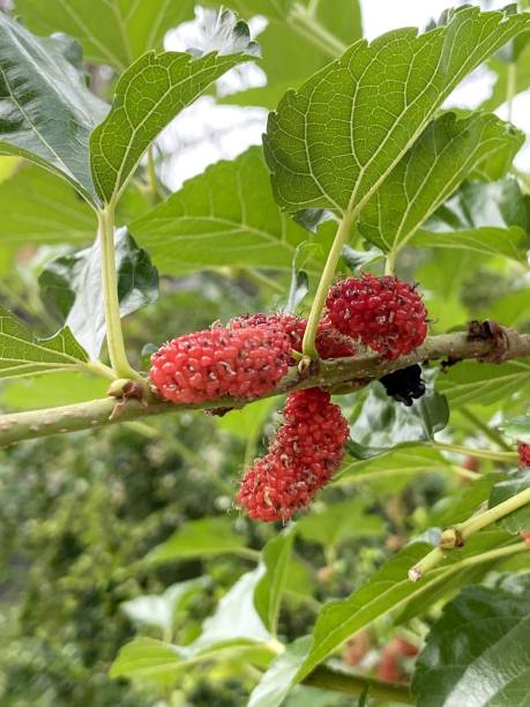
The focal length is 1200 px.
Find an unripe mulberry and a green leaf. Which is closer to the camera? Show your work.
Unripe mulberry: pixel (221, 364), depth ≈ 20.3 cm
Green leaf: pixel (381, 596), depth ≈ 25.7 cm
Comparison: 20.3 < 25.7
Answer: unripe mulberry
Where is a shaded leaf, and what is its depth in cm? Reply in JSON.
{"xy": [155, 103], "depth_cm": 21.4}
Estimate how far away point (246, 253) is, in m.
0.343
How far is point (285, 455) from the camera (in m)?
0.225
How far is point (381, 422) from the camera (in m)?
0.299
